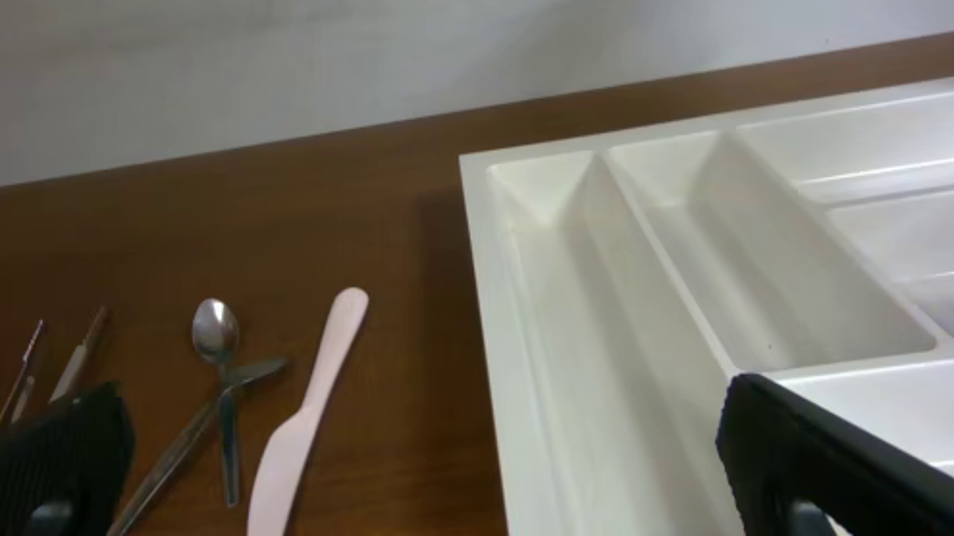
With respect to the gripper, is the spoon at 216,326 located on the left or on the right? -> Left
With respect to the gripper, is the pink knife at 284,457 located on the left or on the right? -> Left
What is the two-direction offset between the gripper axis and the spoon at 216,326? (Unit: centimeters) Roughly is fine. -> 13 cm to the left, 16 cm down
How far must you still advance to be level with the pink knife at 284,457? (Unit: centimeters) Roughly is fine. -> 14 cm
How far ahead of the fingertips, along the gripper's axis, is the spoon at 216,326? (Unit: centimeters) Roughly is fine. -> 22 cm
